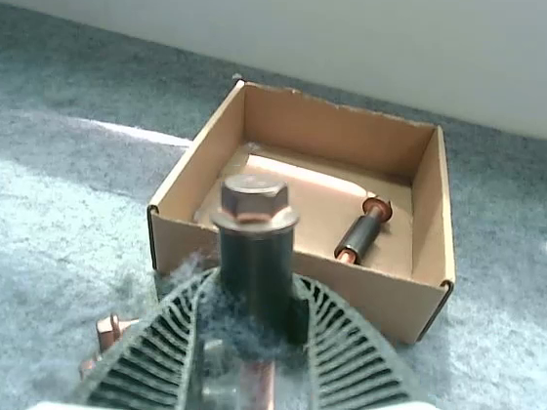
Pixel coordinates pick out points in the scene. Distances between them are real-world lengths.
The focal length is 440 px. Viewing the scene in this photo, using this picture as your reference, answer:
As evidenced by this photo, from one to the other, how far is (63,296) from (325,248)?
15.0 cm

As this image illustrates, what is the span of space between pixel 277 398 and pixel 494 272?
0.541 ft

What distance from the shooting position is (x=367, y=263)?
0.895 feet

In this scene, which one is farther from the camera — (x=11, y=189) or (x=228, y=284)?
(x=11, y=189)

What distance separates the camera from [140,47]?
0.47 metres

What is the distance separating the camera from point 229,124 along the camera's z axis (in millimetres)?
313

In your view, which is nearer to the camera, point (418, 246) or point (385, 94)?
point (418, 246)

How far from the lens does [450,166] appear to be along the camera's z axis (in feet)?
1.21

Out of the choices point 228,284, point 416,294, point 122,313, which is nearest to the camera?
point 228,284

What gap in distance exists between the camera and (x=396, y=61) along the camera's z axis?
1.385ft

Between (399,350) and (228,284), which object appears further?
(399,350)

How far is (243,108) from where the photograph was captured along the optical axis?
33.7cm

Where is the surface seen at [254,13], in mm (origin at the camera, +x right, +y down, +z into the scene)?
(-19, -190, 434)

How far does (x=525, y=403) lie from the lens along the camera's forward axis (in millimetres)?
217

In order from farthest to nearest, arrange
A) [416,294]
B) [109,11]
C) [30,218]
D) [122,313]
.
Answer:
[109,11] > [30,218] > [122,313] > [416,294]

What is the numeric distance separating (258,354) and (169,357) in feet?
0.08

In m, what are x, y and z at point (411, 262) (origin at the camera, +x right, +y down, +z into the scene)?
(0.087, 0.036, 0.277)

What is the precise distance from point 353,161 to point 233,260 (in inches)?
10.34

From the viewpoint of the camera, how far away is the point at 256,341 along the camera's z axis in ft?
0.35

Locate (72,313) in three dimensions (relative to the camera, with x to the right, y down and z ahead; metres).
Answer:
(-0.101, 0.055, 0.226)

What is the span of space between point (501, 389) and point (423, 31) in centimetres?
30.8

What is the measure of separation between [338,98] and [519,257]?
226mm

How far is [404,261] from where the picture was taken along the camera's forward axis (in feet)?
0.91
